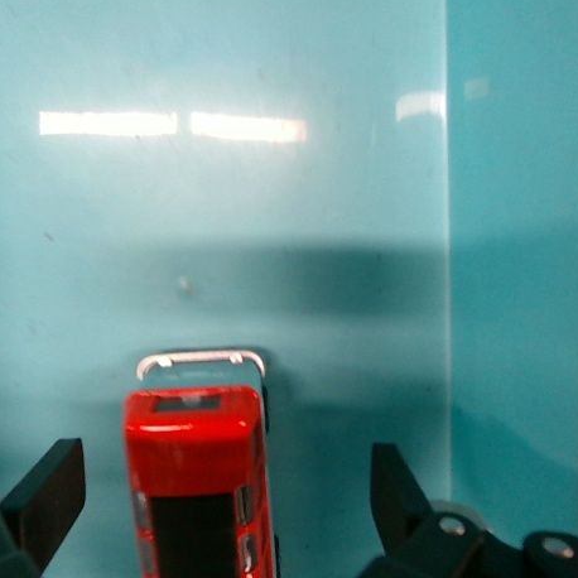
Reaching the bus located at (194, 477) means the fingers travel 1.1 cm to the left, 0.1 cm down and 1.3 cm back.
